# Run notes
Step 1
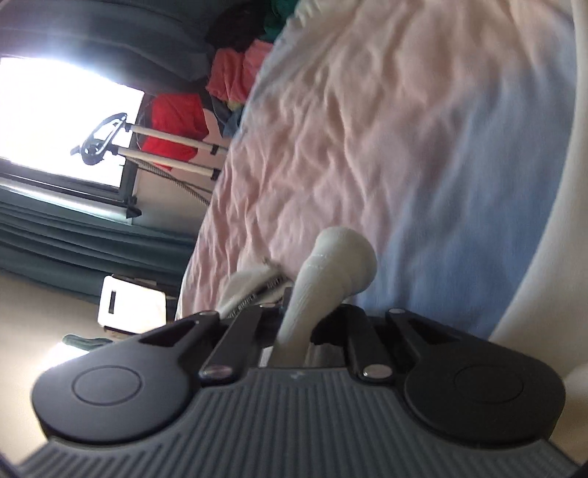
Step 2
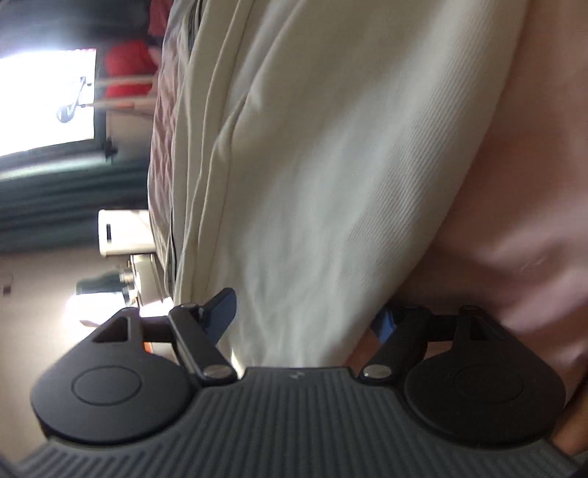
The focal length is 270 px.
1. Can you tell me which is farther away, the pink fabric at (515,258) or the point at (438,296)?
the point at (438,296)
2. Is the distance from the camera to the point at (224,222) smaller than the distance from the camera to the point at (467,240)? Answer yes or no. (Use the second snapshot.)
no
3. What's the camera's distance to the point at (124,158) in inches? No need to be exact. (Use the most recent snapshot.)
63 in
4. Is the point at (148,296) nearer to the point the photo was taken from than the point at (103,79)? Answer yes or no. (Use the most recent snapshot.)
no
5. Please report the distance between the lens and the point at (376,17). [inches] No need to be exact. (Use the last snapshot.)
4 in
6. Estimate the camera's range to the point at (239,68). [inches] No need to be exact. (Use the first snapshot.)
39 in
